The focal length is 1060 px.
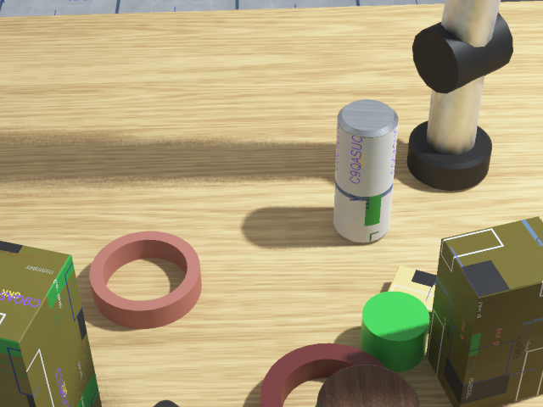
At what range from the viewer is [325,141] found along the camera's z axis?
43.61 inches

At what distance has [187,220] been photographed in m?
1.021

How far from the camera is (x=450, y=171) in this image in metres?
1.026

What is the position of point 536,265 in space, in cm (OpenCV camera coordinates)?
(19.3, 4.5, 77.5)

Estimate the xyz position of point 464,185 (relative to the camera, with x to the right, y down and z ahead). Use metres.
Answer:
(0.189, -0.018, 1.039)

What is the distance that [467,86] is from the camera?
3.210ft

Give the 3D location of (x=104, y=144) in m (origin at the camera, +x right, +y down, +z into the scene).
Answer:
(-0.176, -0.062, 1.109)

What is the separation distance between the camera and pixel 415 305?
0.882 metres

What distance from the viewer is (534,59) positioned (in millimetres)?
1211

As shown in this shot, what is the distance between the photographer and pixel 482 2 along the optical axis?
2.994ft

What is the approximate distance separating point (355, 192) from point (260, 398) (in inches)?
8.56

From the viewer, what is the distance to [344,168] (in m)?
0.940

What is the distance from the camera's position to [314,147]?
3.608 ft

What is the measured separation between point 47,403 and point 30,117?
519 mm

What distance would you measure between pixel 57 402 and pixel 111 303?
0.205 meters

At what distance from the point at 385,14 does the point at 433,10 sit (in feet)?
0.192
